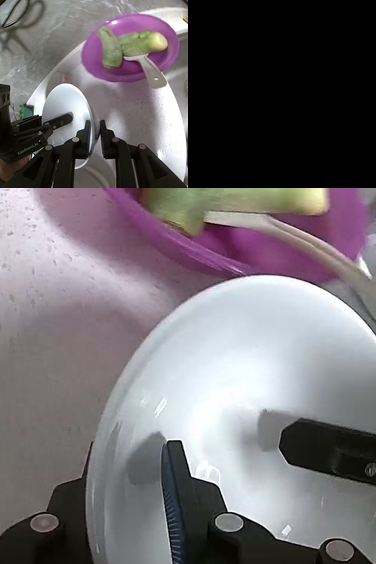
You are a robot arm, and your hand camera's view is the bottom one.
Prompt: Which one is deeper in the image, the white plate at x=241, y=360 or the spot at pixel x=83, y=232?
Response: the spot at pixel x=83, y=232

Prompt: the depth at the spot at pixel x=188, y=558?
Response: 0.076 m

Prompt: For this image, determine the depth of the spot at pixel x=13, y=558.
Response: 0.064 m

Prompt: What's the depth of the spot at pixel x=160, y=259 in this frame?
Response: 0.260 m

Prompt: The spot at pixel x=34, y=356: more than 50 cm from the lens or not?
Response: no

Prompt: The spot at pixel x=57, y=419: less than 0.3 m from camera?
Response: yes

